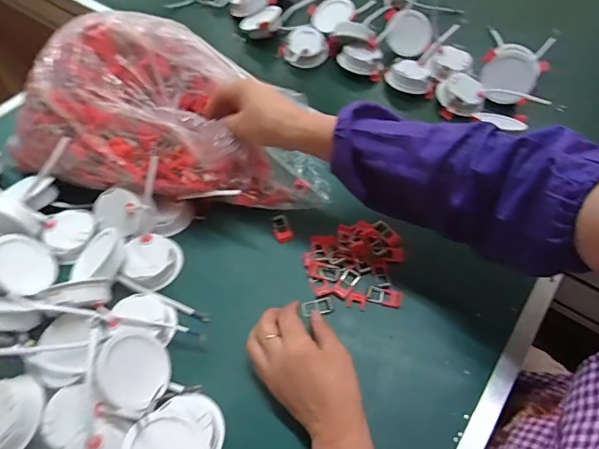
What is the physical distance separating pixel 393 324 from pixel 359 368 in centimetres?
6.1

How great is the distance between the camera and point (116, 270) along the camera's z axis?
1.557ft

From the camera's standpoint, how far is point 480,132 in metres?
0.37

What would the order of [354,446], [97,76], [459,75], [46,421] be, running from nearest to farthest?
[354,446]
[46,421]
[97,76]
[459,75]

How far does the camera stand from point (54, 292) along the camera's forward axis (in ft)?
1.37

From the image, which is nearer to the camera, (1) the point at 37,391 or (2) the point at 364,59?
(1) the point at 37,391

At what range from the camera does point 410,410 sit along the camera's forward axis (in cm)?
41.1

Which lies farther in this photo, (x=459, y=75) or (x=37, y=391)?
(x=459, y=75)

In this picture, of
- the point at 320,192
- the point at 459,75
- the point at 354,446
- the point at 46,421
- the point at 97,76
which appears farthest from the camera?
the point at 459,75

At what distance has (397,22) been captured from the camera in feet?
2.36

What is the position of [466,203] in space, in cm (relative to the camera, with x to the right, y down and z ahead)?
(14.8, -1.9, 37.2)

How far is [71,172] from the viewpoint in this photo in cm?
50.8

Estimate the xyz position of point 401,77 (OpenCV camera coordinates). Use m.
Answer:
(0.158, -0.228, 0.652)

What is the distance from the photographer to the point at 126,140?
0.51 m

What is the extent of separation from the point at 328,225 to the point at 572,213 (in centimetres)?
27.2

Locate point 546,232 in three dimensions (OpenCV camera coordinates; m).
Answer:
(0.187, 0.006, 0.317)

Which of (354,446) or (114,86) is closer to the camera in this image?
(354,446)

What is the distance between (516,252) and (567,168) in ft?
0.28

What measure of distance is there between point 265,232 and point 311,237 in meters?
0.06

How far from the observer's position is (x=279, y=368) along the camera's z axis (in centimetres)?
37.8

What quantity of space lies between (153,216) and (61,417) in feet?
0.74

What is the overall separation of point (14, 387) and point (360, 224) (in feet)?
1.29

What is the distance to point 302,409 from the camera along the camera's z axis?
0.37m
